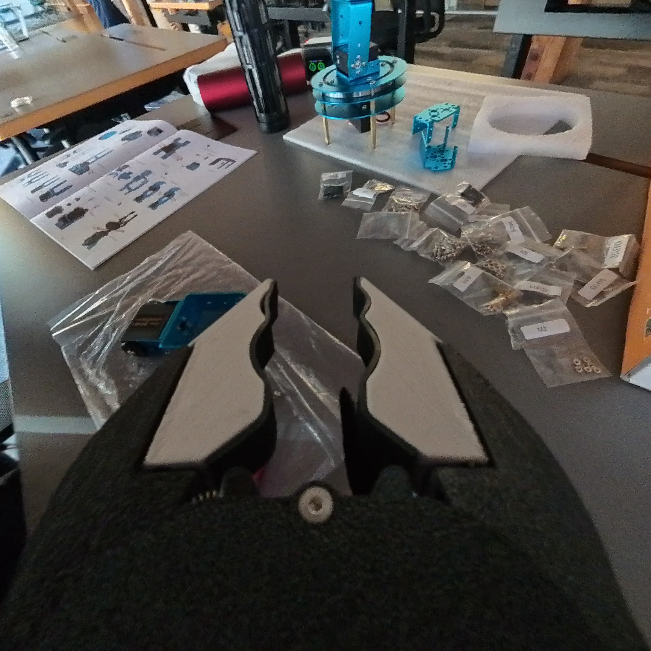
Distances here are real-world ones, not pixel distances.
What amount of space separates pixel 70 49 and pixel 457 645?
2.16 meters

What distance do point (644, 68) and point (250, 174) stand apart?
116.86 inches

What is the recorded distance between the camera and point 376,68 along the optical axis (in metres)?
0.35

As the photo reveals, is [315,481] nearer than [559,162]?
Yes

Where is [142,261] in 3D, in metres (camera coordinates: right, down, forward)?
(-0.212, -0.075, 0.342)

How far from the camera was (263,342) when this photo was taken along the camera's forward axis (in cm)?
10.1

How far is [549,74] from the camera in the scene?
6.085 ft

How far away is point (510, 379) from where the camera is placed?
8.26 inches

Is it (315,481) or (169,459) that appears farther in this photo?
(315,481)

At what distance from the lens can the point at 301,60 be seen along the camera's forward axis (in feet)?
1.71

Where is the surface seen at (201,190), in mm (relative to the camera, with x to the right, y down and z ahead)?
(-176, -191, 415)

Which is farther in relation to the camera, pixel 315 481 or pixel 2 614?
pixel 2 614

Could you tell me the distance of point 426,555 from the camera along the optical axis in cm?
4.8

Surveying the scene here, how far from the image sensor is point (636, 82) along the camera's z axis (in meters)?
1.81

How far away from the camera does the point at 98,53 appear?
1.13 meters

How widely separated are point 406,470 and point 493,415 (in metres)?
0.03

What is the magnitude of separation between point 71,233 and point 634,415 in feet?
1.96
